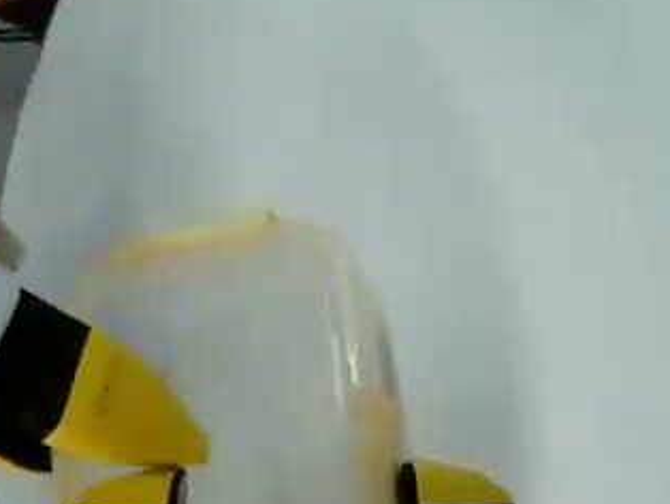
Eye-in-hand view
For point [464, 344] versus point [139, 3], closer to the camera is point [464, 344].
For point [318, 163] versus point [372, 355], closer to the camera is point [372, 355].
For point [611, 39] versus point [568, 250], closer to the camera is point [568, 250].
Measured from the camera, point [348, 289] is 198 millimeters away.
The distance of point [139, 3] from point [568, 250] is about 358 millimeters.
